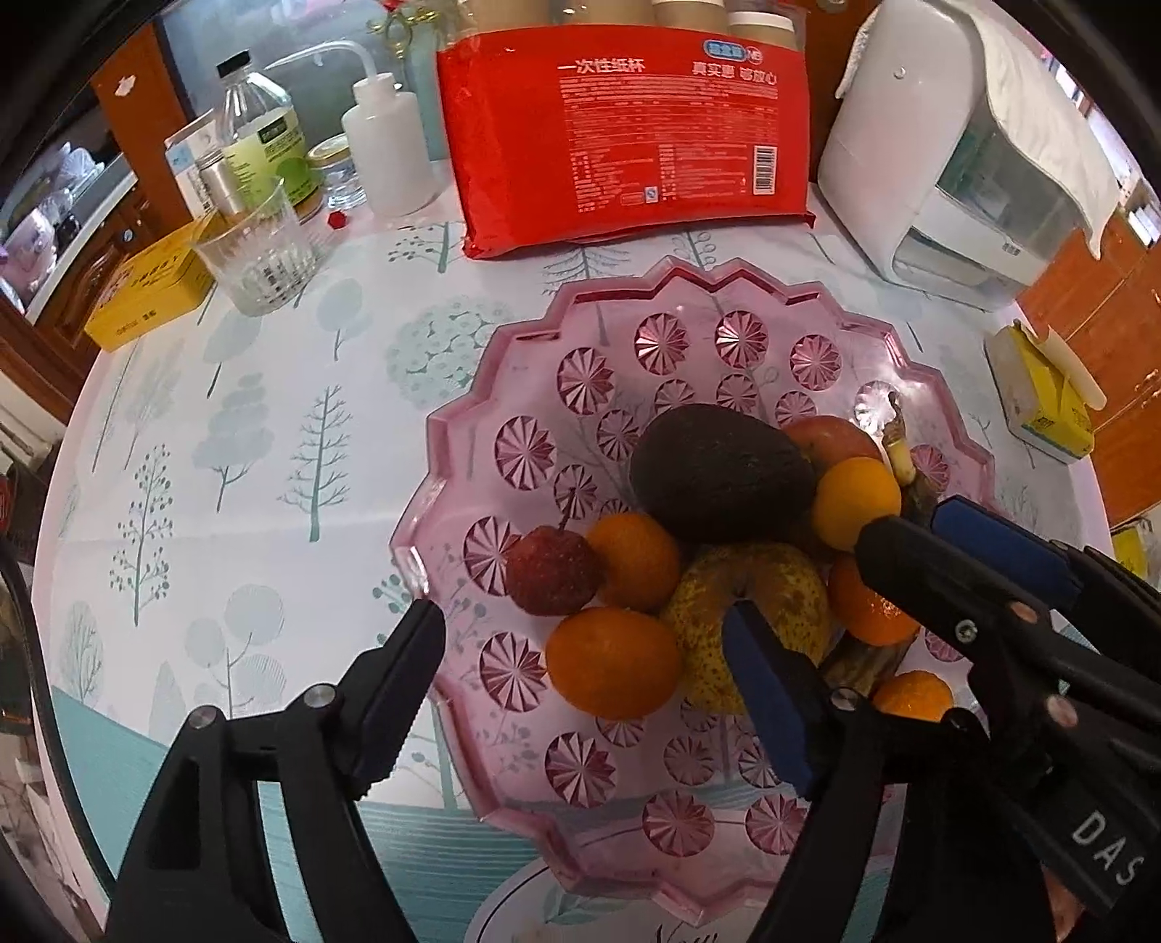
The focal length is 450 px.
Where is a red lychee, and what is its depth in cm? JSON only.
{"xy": [552, 574], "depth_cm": 14.4}
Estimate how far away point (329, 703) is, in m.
0.069
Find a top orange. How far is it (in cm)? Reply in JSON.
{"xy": [857, 501], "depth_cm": 12.8}
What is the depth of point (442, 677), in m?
0.122
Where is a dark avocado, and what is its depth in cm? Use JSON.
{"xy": [719, 472], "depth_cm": 15.0}
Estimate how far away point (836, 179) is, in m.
0.288
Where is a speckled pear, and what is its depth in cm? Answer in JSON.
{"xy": [786, 593], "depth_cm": 13.9}
